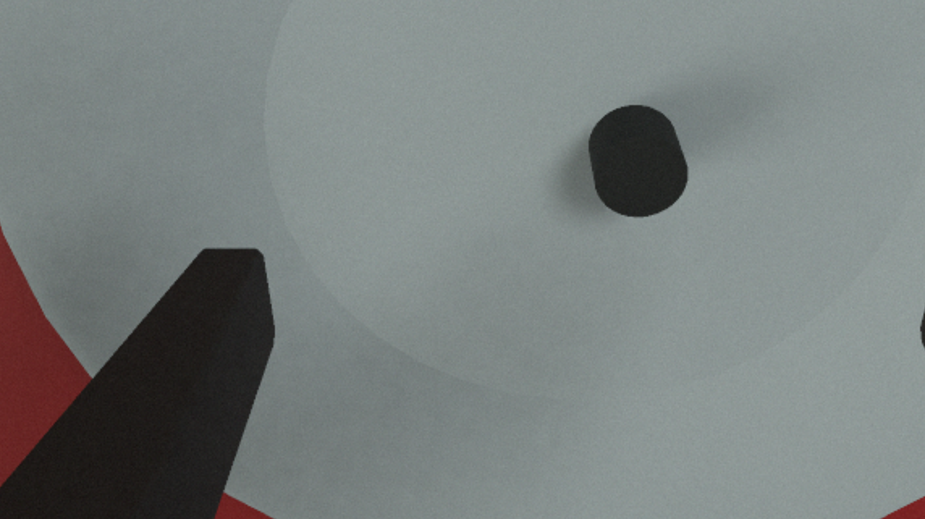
How far must I translate sideways so my jaws align with the cap (millimeters)? Write numbers in words. Thirteen millimetres right.
How far must I translate sideways so my jaws align with the plate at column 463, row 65 (millimeters)? Write numbers in words. Twenty-one millimetres left.
How far must I translate sideways so my jaws align with the surface at column 903, row 311 (millimeters)? Write numbers in words. Seventy-eight millimetres right.
How far must I translate sideways so my jaws align with the surface at column 647, row 295 (millimeters)? Write numbers in words. Twenty millimetres right.
How far must I translate sideways so my jaws align with the surface at column 266, row 485 (millimeters)? Write numbers in words. Seventy millimetres left.
